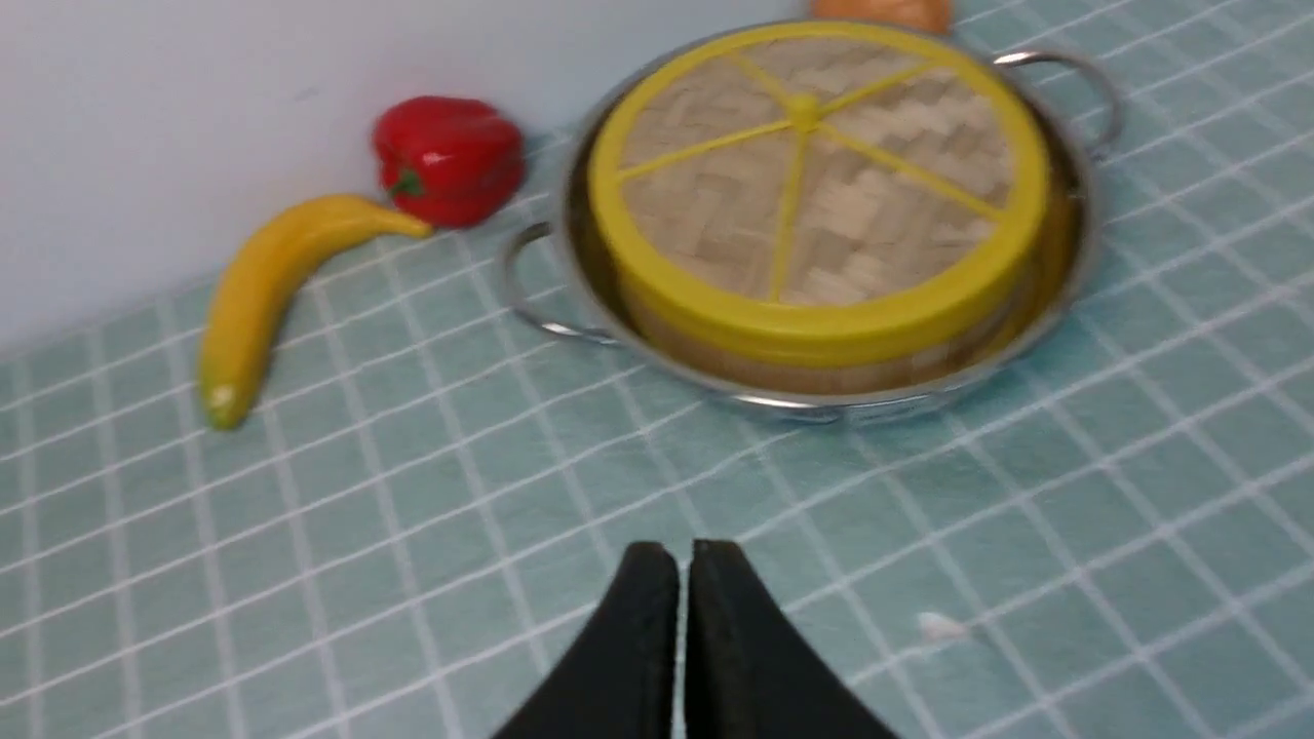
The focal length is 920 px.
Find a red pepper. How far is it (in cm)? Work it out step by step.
Pixel: (449, 147)
Edges: (380, 162), (524, 162)
Apparent size = 524 - 380 = 144 px
Real size ≈ 8.7 cm
Distance = focal length · real size / apparent size = 920 · 8.7 / 144 = 55.6 cm
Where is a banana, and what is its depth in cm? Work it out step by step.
Pixel: (331, 224)
Edges: (198, 377), (373, 203)
Apparent size = √((373 - 198)² + (377 - 203)²) = 247 px
Real size ≈ 14.9 cm
Distance = focal length · real size / apparent size = 920 · 14.9 / 247 = 55.5 cm
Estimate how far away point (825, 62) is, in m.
0.478
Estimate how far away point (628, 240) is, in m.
0.443
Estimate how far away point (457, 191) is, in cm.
56.0
